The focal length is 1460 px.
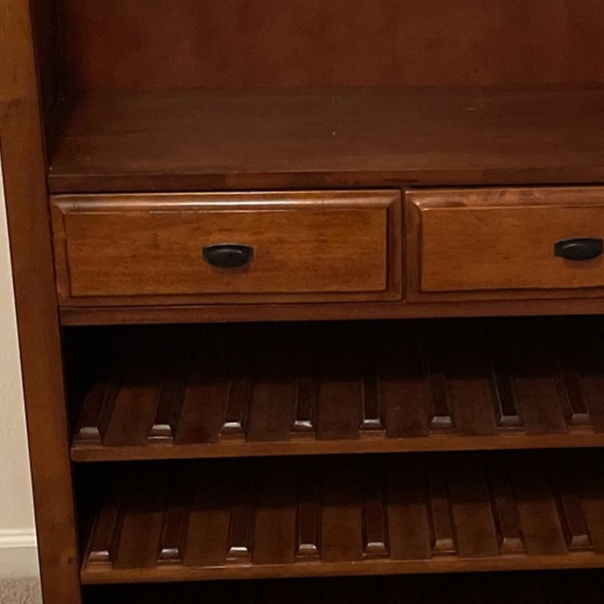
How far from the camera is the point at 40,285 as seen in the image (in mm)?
1531

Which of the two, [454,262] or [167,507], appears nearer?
[454,262]

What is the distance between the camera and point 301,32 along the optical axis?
5.57 feet

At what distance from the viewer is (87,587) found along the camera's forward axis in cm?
182

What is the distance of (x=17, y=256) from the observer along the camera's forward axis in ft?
4.98

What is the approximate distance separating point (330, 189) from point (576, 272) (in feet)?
0.89

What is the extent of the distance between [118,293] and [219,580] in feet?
1.54

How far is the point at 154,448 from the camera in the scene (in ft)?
5.30

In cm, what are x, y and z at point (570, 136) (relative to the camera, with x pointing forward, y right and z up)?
(155, 29, 18)

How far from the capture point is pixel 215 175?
4.85 feet

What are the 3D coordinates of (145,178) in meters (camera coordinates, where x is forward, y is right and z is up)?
(1.49, -0.16, 0.13)

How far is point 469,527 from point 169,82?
632 mm

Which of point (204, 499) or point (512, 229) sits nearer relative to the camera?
point (512, 229)

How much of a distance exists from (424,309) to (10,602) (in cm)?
81

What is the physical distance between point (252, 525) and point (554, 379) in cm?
39

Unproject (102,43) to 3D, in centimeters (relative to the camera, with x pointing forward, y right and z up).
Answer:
(171, -23, 30)

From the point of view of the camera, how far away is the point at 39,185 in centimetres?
149

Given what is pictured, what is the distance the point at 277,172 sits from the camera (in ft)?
4.84

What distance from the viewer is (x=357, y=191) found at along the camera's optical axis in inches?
58.2

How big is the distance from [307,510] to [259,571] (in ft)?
0.37
